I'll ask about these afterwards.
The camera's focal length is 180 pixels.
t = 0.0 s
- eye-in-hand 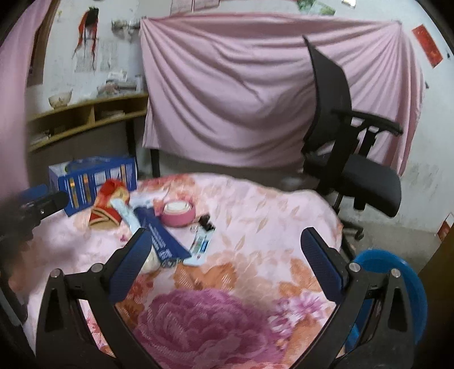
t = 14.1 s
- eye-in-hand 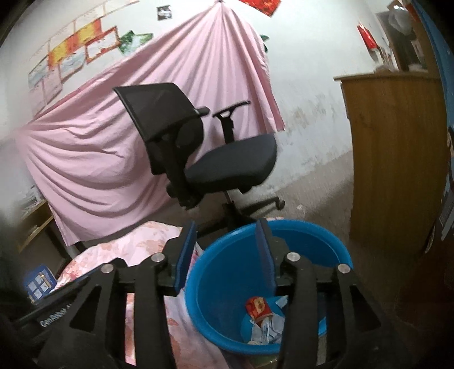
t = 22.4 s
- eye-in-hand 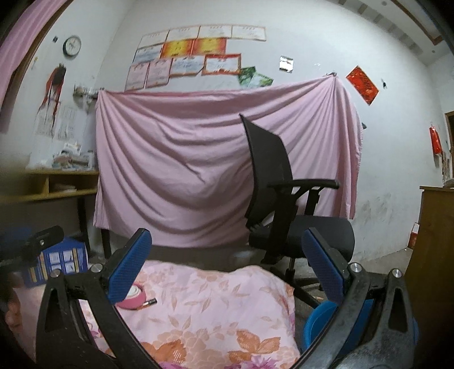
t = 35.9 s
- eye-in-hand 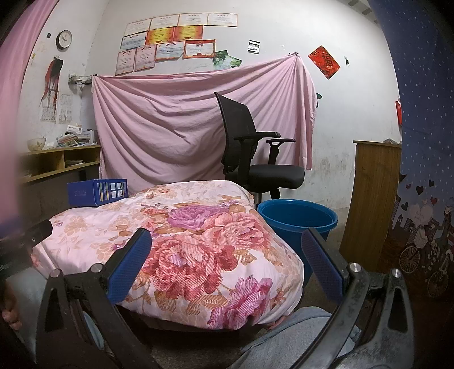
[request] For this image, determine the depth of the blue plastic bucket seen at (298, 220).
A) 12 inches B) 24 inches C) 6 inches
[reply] B) 24 inches
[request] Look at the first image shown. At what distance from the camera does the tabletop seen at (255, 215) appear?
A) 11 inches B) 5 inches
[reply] A) 11 inches
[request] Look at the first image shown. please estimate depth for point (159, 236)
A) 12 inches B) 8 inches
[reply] B) 8 inches
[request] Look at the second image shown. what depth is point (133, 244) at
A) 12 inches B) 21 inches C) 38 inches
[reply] A) 12 inches
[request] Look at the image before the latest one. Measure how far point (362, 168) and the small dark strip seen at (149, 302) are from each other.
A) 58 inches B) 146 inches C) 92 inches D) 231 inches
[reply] A) 58 inches
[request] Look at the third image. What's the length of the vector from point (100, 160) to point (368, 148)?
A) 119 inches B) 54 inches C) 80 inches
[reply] C) 80 inches
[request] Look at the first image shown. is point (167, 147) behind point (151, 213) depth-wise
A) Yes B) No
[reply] A) Yes
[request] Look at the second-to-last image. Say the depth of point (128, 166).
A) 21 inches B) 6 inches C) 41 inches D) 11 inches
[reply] C) 41 inches
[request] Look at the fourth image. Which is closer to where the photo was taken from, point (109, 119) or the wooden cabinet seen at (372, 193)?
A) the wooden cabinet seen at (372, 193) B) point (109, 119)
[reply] A) the wooden cabinet seen at (372, 193)
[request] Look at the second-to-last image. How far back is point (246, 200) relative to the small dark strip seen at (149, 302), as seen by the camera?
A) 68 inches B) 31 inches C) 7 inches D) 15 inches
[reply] B) 31 inches
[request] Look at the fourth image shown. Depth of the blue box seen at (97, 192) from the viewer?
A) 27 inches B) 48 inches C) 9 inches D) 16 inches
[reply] D) 16 inches
